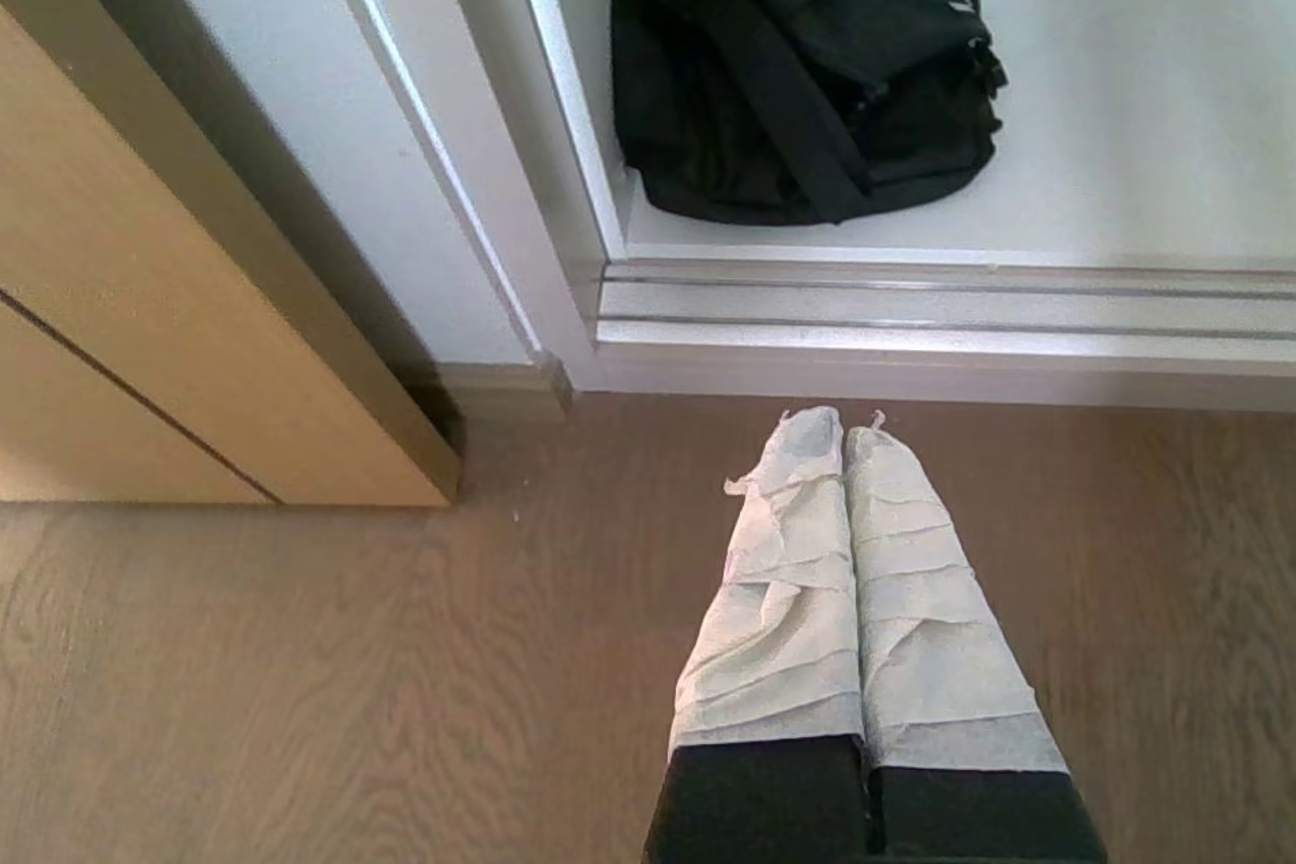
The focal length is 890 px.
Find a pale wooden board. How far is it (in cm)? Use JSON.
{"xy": [109, 233], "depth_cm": 44.5}
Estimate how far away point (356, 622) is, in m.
0.747
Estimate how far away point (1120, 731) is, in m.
0.688
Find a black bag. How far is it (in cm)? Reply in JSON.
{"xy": [806, 86], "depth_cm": 70.5}
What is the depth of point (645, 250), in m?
0.810
